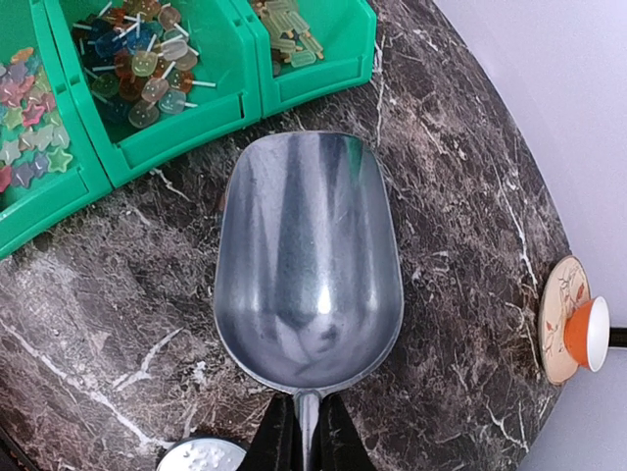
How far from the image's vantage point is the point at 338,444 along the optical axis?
2.53 inches

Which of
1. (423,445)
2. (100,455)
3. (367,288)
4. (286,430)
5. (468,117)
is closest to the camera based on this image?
(286,430)

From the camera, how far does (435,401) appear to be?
30.8cm

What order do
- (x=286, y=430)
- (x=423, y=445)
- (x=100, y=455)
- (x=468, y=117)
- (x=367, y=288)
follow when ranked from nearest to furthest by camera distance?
(x=286, y=430) < (x=367, y=288) < (x=100, y=455) < (x=423, y=445) < (x=468, y=117)

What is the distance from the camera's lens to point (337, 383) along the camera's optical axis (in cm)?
8.2

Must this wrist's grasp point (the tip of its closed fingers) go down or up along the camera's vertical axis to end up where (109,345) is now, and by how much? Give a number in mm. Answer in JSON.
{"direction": "down", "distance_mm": 28}

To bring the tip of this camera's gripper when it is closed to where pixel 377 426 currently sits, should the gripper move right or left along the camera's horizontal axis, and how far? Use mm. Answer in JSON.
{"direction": "right", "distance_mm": 69}

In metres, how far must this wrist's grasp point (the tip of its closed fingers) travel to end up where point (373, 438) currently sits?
0.241

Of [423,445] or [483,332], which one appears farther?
[483,332]

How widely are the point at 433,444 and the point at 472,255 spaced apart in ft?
0.718

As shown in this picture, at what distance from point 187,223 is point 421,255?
0.726 ft

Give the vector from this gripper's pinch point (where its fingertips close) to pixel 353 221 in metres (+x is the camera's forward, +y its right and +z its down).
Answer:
(0.015, 0.016, -0.057)

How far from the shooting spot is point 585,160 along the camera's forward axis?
38.5 centimetres

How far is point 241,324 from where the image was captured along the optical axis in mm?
89

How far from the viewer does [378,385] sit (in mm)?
285

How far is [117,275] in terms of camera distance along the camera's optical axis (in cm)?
21.8

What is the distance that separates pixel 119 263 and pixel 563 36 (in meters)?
0.581

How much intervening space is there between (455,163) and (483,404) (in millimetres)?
295

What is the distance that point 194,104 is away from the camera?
246 millimetres

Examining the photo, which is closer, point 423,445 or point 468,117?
point 423,445

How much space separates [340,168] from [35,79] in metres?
0.264

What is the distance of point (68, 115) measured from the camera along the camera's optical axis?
0.154m

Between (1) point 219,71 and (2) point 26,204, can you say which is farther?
(1) point 219,71

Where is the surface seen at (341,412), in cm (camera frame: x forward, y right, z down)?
(7.9, 1.0, 4.6)

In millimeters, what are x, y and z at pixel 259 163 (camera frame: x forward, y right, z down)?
(117, -16, -26)

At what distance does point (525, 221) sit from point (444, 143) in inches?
7.11

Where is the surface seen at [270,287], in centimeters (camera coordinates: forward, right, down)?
(9.7, -1.0, 1.5)
